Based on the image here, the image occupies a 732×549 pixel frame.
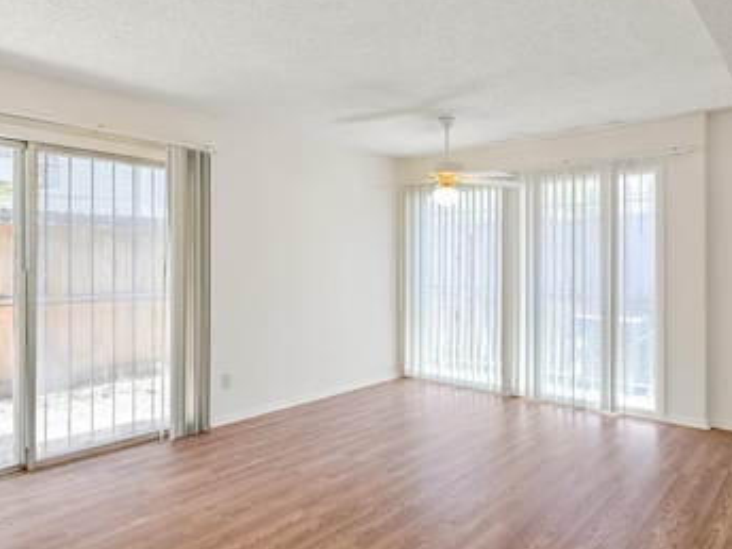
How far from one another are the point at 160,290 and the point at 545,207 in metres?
3.67

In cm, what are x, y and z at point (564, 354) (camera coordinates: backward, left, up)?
(-577, -183, -74)

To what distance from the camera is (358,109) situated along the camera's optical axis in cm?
461

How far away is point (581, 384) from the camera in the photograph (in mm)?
5691

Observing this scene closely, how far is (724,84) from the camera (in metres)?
4.19

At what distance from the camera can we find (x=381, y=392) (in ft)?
20.2

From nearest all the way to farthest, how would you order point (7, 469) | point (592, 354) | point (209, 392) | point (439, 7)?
point (439, 7) < point (7, 469) < point (209, 392) < point (592, 354)

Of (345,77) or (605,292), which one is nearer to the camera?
(345,77)

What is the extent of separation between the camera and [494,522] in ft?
10.6

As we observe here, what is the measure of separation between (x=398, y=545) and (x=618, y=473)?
1.80 m

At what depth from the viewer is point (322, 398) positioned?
583 centimetres

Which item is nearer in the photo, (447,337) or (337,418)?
(337,418)

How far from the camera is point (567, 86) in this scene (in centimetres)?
411

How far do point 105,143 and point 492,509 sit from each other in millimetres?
3495

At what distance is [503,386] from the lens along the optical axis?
6137 mm

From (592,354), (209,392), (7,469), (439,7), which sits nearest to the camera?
(439,7)

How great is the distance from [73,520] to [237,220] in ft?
8.90

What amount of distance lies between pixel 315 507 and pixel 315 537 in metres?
0.35

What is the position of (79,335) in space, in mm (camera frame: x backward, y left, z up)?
(-3991, 2068, -435)

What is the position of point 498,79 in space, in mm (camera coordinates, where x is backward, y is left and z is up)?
(-3926, -855, 1293)

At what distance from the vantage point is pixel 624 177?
213 inches

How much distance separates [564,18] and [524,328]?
11.8ft
